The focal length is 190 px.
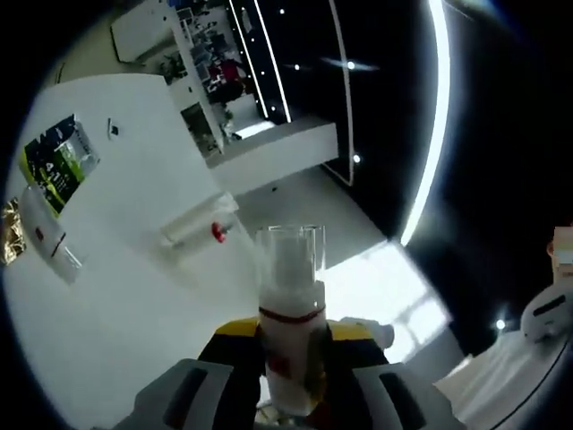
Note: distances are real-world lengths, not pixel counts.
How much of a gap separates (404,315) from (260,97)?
6.909m

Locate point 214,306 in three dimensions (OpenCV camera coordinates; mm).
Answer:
(-212, 190, 440)

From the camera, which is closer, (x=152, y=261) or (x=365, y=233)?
(x=152, y=261)

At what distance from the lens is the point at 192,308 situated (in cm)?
33.7

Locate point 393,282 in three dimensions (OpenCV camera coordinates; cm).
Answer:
(141.8, 69.9, 241.6)

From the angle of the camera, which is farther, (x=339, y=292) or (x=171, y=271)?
(x=339, y=292)

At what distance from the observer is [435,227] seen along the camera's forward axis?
81.32 inches

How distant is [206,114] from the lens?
1.837 metres

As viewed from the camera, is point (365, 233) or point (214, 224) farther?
point (365, 233)

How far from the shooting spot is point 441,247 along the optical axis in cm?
211.7

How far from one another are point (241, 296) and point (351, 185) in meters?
3.151

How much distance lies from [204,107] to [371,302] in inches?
134.65

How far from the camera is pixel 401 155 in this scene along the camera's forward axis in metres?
2.224

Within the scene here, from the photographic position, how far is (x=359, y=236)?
9.593ft

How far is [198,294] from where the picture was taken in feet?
1.290

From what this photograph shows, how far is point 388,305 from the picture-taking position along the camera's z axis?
7.405ft

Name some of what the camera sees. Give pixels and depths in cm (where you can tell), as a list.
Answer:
- bottle (289, 331): 8.4 cm
- sachet (52, 163)

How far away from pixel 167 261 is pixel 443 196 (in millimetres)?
2551
